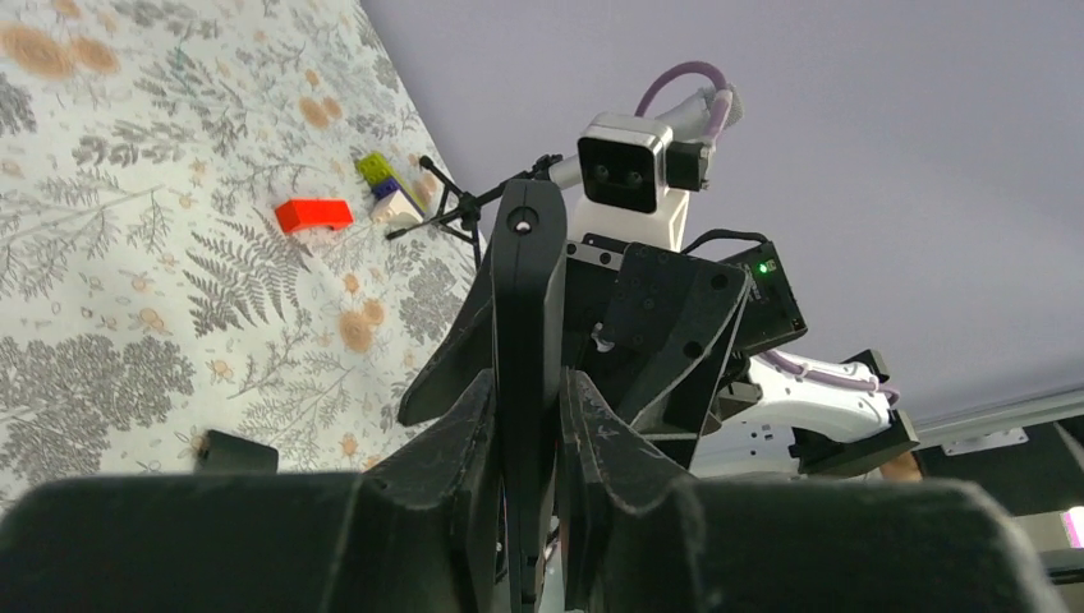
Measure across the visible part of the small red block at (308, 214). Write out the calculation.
True size: about 7.3 cm
Endpoints: (277, 217), (349, 212)
Size in pixels = sqrt((349 - 277)^2 + (217 - 212)^2) = 72 px
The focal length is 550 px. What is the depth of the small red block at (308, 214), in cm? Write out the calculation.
Depth = focal length * true size / size in pixels = 550 * 7.3 / 72 = 55.8 cm
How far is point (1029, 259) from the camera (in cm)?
71.6
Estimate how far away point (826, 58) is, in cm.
69.6
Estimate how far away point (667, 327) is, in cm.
25.5
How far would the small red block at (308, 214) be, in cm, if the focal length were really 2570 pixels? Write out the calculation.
Depth = focal length * true size / size in pixels = 2570 * 7.3 / 72 = 260.6 cm
